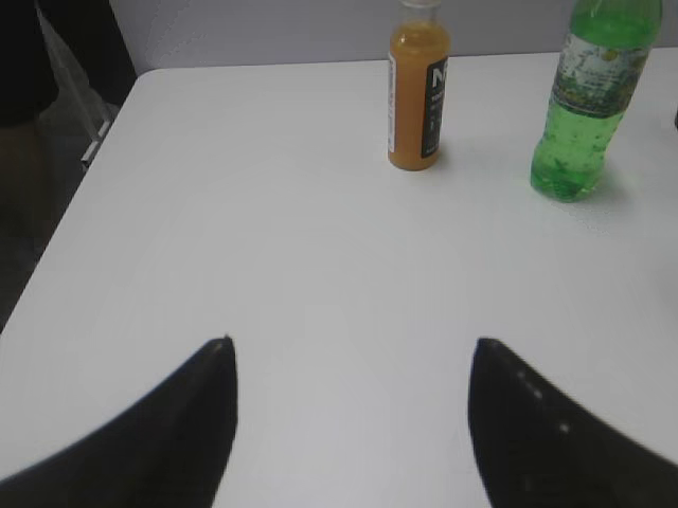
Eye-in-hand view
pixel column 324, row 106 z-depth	0.576 m
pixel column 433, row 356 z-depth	0.363 m
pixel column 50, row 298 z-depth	0.398 m
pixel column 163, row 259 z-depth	0.424 m
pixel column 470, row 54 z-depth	0.637 m
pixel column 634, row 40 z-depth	0.343 m
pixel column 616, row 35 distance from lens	0.344 m
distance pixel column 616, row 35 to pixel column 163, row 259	0.367 m
